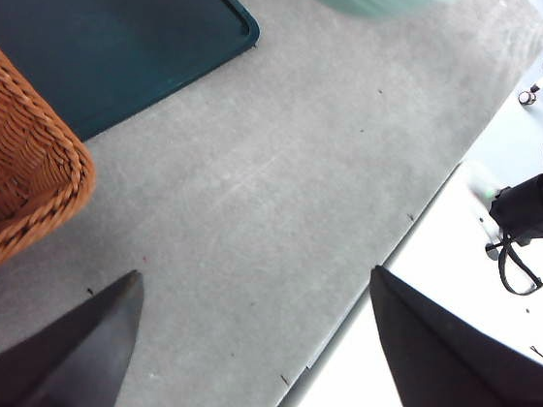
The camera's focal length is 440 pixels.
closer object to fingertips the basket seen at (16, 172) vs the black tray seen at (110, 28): The basket.
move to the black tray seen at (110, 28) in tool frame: Left: 13.7 cm, then up: 5.5 cm, then forward: 32.1 cm.
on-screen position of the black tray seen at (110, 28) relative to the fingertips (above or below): Above.
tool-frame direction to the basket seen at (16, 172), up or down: Down.
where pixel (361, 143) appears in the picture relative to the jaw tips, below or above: Above.
